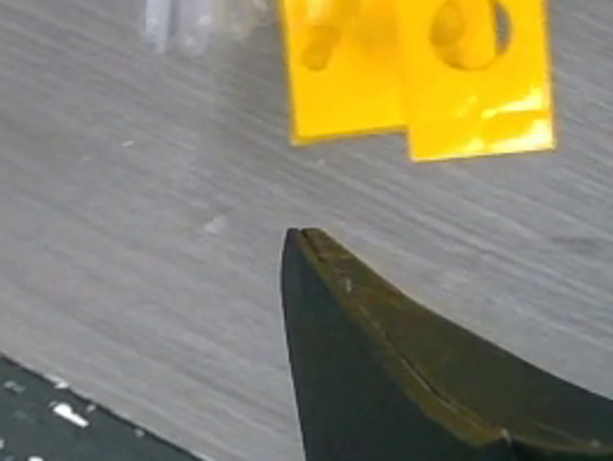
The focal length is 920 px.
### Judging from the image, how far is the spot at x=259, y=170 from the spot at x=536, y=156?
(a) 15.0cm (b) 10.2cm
(b) 10.2cm

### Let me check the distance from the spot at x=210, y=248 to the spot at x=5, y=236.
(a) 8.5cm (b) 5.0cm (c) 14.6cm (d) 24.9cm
(a) 8.5cm

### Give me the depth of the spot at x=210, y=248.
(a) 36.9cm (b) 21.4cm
(a) 36.9cm

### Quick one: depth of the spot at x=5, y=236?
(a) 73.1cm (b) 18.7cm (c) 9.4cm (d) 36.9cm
(d) 36.9cm

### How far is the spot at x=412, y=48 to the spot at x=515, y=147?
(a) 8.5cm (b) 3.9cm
(b) 3.9cm

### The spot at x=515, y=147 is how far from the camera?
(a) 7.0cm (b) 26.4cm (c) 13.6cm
(b) 26.4cm

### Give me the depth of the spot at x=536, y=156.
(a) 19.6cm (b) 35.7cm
(b) 35.7cm

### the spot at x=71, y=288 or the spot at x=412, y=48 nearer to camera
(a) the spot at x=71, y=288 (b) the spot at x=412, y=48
(b) the spot at x=412, y=48

